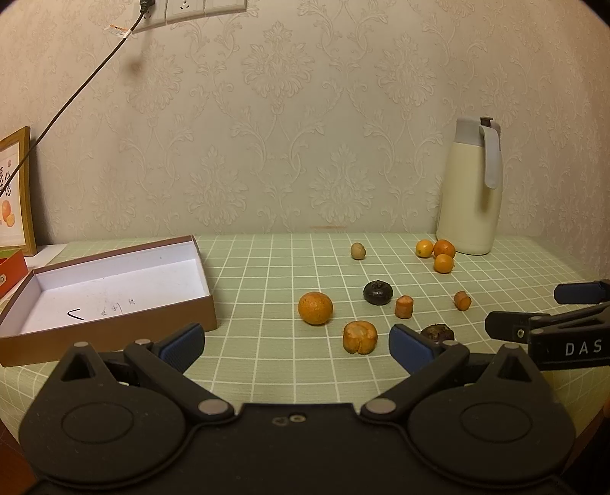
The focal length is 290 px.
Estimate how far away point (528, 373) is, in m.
0.062
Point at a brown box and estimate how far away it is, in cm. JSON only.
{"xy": [111, 299], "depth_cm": 35.0}
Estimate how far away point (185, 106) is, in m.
0.484
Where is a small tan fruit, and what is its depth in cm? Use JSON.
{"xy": [358, 253], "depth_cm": 46.7}
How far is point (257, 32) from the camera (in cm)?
42.6
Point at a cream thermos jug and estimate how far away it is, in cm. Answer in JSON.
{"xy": [471, 189], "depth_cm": 44.4}
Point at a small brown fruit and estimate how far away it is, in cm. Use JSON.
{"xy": [358, 334], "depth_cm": 27.1}
